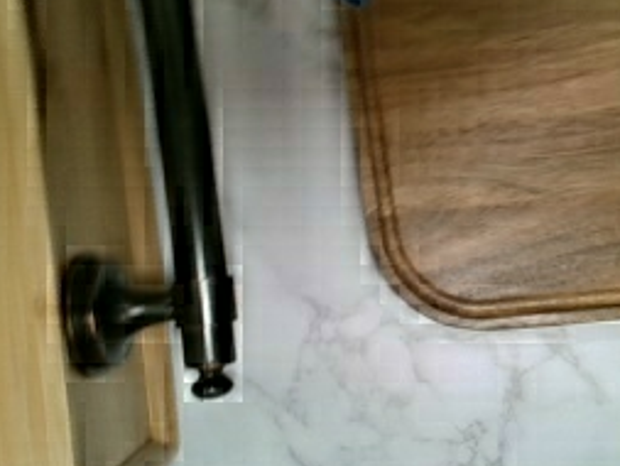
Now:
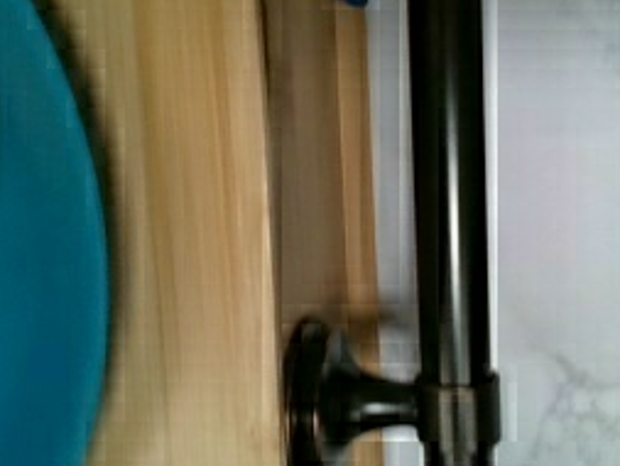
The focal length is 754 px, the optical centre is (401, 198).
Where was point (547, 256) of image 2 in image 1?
[290, 222]
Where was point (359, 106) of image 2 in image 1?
[134, 121]
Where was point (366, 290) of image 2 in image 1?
[150, 261]
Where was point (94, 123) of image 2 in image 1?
out of view
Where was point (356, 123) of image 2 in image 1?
[133, 133]
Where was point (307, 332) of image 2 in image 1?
[86, 259]
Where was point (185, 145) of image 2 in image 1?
out of view
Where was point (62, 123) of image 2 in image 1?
out of view
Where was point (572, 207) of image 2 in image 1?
[304, 183]
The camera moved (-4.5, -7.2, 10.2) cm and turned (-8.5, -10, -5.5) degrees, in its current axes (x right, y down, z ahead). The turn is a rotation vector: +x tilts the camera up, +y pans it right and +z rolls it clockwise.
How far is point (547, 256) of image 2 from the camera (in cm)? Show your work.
In image 1: (290, 222)
Lens distortion: small
Corrected for the turn = (290, 222) rotated by (8.5, 10, 5.5) degrees = (426, 106)
Shift in y = 106 − 256 = -150 px
Pixels from centre = 106 − 198 = -92 px
Depth = (focal length × move down − pixels from centre × move ahead) / shift = (754 × (-7.2) − (-92) × 10.2) / (-150) = (-5428.8 − (-938.4)) / (-150) = -4490.4 / (-150) = 29.9 cm
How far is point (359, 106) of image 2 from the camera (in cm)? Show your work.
In image 1: (134, 121)
Lens distortion: small
Corrected for the turn = (134, 121) rotated by (8.5, 10, 5.5) degrees = (283, -8)
Shift in y = -8 − 106 = -114 px
Pixels from centre = -8 − 198 = -206 px
Depth = (focal length × move down − pixels from centre × move ahead) / shift = (754 × (-7.2) − (-206) × 10.2) / (-114) = (-5428.8 − (-2101.2)) / (-114) = -3327.6 / (-114) = 29.2 cm
